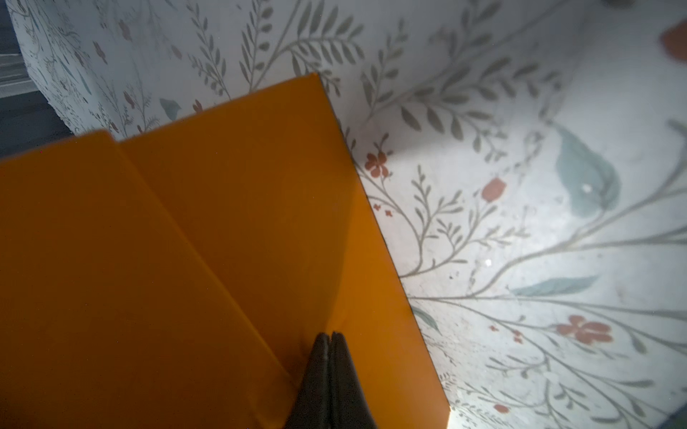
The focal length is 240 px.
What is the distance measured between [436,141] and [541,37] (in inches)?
1.48

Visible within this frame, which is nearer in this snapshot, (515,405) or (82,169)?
(82,169)

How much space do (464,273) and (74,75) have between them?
0.446 meters

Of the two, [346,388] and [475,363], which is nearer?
[346,388]

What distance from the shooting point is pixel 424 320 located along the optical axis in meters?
0.153

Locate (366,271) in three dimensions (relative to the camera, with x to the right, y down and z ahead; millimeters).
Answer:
(17, 28, 121)

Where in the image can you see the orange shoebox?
(186,260)

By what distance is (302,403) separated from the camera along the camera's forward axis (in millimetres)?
65

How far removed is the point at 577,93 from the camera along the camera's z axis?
66mm

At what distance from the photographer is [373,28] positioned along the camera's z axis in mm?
86

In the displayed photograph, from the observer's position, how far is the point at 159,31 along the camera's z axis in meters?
0.155

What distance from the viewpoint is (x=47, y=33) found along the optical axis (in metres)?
0.264

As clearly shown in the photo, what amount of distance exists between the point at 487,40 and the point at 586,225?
65mm

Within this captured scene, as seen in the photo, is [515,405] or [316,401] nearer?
[316,401]

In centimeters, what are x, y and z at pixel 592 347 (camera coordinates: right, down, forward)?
(10.8, 5.3, 10.0)

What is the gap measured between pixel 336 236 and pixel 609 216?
0.299ft

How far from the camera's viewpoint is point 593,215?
0.077 meters

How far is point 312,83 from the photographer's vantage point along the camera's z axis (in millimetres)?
103
